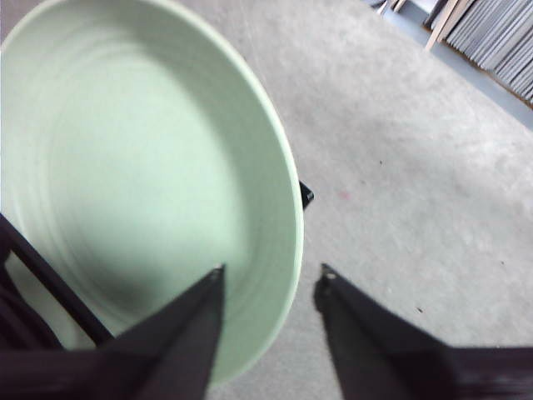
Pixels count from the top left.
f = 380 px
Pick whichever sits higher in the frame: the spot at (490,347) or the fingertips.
The fingertips
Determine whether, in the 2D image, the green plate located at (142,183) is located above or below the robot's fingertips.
Above
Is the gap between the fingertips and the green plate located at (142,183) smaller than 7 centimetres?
No
